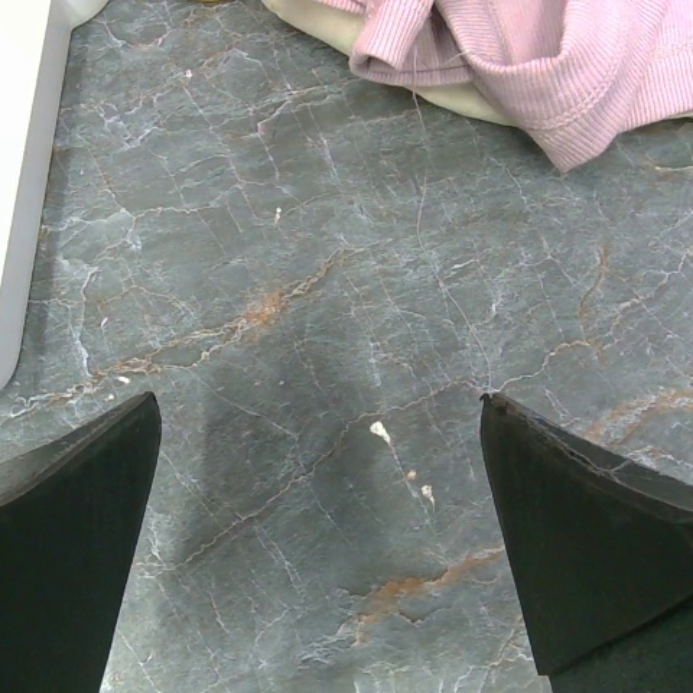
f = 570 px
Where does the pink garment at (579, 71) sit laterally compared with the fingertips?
Right 78 mm.
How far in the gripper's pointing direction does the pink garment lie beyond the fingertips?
Approximately 87 mm.
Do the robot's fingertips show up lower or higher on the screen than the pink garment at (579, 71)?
Lower.
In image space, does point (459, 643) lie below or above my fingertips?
Below.
